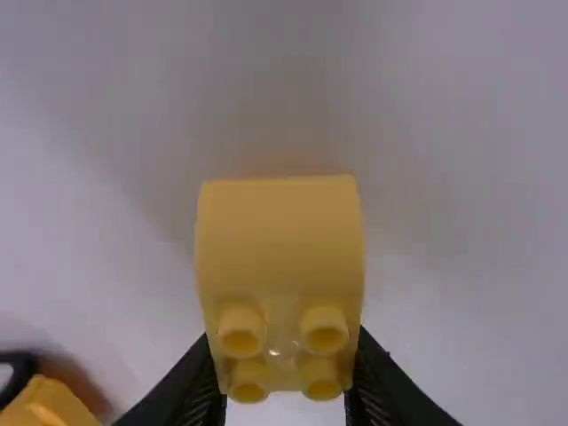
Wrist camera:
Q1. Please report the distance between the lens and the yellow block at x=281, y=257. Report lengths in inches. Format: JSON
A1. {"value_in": 2.5}

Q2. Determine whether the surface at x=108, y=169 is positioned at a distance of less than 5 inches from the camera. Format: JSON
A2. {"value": true}

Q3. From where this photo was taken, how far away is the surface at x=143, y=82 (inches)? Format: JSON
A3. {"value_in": 3.0}

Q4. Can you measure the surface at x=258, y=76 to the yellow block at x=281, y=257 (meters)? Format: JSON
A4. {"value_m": 0.039}

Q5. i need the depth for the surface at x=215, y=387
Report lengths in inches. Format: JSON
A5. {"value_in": 3.0}

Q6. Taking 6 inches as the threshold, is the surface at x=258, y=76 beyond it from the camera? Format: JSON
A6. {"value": false}

